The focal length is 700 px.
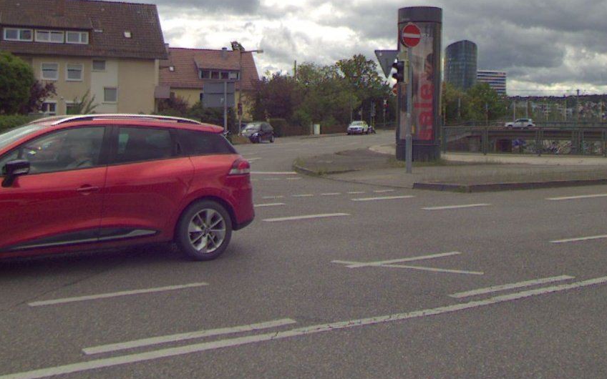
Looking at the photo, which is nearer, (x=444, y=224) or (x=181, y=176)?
(x=181, y=176)

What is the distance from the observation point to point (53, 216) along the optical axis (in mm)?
6444

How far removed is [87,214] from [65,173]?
447 millimetres

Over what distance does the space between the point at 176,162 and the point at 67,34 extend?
4944cm

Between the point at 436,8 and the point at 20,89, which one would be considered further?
the point at 20,89

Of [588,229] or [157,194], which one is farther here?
[588,229]

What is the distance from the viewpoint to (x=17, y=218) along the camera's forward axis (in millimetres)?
6277

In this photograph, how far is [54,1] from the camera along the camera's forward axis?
5374 centimetres

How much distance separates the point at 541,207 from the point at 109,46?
4635cm

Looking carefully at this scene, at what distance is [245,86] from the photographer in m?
72.8

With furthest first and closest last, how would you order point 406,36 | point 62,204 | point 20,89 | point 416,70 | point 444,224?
1. point 20,89
2. point 416,70
3. point 406,36
4. point 444,224
5. point 62,204

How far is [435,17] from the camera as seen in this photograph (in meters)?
22.5

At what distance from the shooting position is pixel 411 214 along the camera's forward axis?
35.5ft

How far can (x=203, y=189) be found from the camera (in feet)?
24.2

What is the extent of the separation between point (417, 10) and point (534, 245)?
50.6ft

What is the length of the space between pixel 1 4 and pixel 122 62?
34.9 feet

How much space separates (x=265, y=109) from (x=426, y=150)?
2021 inches

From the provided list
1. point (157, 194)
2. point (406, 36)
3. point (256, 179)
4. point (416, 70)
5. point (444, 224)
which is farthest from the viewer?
point (416, 70)

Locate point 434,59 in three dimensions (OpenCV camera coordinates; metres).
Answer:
(4.24, -4.05, 22.83)

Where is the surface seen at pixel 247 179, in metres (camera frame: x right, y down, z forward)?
(-0.61, -0.10, 7.62)

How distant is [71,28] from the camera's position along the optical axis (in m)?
52.3

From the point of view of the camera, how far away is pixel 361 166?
1995cm

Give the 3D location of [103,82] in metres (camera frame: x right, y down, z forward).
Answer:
(-15.63, -7.96, 53.50)
